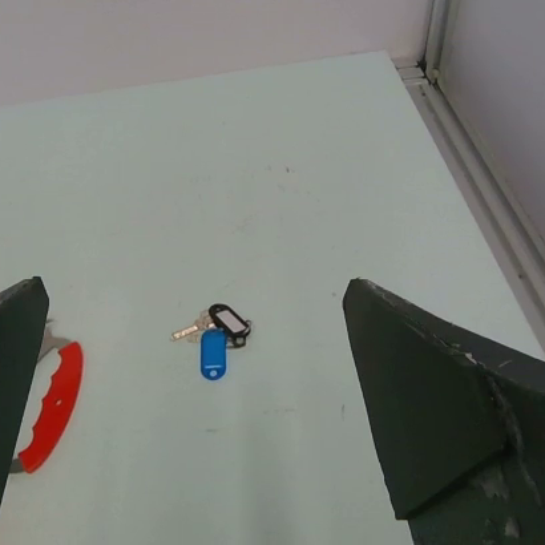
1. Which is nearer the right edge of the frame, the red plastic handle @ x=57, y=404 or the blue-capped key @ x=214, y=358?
The blue-capped key.
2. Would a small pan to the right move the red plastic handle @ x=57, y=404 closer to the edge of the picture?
Yes.
